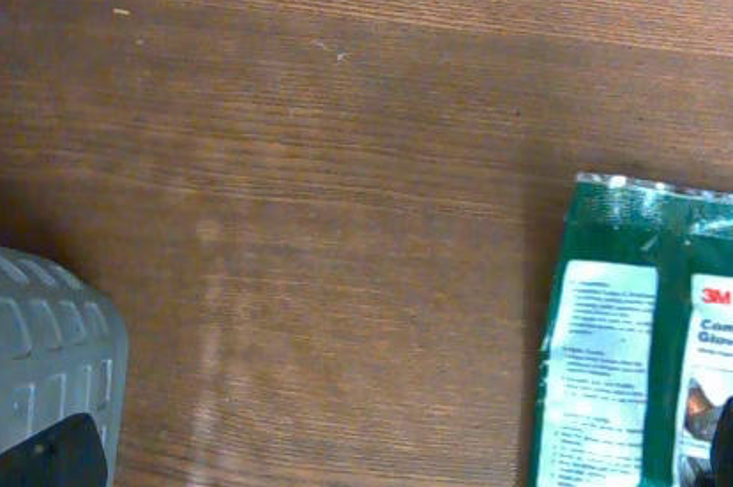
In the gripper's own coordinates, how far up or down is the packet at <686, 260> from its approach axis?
down by 2.7 inches

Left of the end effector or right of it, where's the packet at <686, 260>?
right

